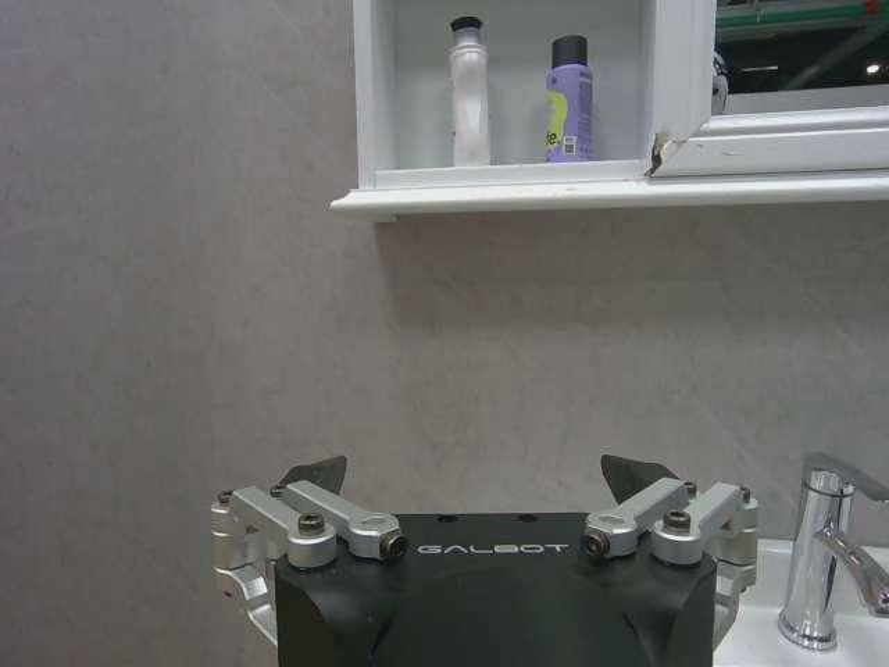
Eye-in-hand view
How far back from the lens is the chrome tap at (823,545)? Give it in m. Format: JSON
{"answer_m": 0.502}
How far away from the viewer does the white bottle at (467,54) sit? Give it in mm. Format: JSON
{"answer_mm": 521}
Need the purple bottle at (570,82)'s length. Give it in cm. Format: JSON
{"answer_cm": 11.4}
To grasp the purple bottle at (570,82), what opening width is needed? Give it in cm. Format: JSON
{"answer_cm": 4.0}
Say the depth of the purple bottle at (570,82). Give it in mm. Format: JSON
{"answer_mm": 501}
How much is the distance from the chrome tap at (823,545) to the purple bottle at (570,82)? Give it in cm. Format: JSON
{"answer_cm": 49.1}
